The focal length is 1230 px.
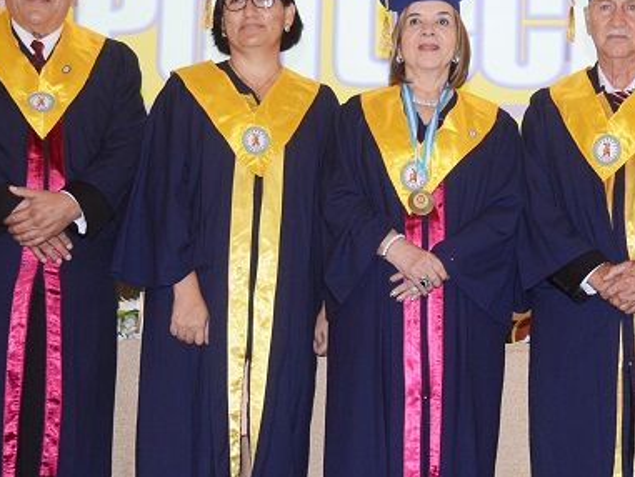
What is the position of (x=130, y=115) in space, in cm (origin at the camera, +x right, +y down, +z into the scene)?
(-51, -34, 347)

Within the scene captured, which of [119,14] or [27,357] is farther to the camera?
[119,14]

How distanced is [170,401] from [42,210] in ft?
1.91

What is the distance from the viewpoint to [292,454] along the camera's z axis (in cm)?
312

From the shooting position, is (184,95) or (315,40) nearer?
(184,95)

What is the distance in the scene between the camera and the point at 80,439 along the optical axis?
3.26 m

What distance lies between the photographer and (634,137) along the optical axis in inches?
123

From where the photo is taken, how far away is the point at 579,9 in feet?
17.7

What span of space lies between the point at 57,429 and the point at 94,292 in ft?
1.21

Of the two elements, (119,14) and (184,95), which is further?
(119,14)

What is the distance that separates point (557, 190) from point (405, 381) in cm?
64

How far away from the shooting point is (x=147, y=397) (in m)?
3.16

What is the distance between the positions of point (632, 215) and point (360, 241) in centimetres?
69

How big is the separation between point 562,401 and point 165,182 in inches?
45.7

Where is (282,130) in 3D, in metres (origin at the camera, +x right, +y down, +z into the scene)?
(-0.09, -0.28, 3.24)

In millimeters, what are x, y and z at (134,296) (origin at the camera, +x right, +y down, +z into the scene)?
(-706, 225, 4866)

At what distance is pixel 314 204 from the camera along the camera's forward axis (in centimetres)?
325

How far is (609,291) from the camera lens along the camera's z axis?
9.76 feet

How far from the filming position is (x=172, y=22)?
5719 millimetres

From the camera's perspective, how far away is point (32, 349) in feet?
10.7

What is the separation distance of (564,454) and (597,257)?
50cm
